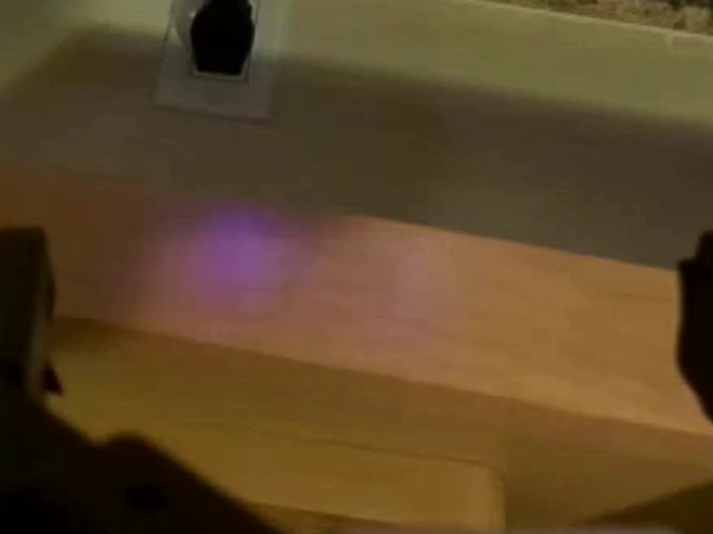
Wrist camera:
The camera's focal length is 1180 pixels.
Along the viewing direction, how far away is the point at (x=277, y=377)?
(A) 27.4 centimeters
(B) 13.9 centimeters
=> A
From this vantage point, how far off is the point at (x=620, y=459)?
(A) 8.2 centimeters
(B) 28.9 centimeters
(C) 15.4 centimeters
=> B
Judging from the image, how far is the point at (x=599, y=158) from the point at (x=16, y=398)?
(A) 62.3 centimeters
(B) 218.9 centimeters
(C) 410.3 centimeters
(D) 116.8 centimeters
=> A
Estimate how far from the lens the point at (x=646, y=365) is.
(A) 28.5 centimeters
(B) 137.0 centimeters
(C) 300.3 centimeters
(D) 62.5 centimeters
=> A
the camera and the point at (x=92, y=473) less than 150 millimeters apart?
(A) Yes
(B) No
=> A
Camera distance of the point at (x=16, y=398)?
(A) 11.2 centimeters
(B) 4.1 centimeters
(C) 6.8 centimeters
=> A
